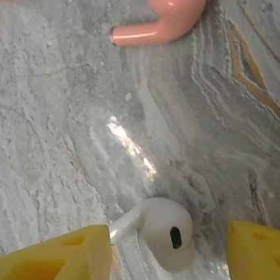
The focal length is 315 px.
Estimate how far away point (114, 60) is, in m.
0.104
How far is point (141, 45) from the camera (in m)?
0.100
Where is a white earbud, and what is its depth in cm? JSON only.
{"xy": [165, 233], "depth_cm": 8.7}
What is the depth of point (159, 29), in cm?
9.0
